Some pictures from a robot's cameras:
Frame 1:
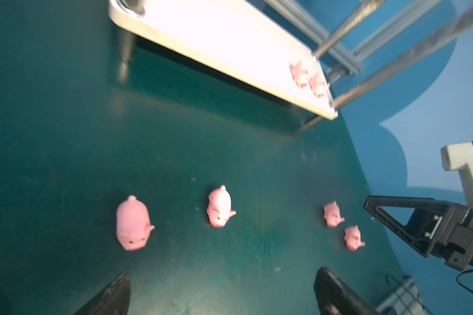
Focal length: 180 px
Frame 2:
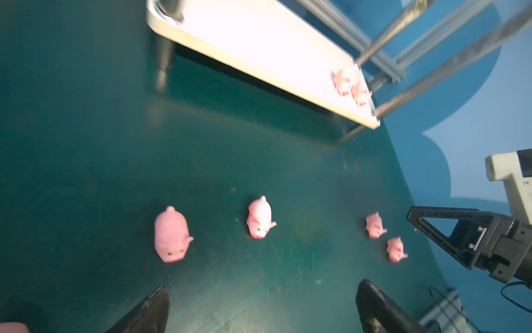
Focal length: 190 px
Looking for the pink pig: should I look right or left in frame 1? Left.
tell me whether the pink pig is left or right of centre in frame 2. Left.
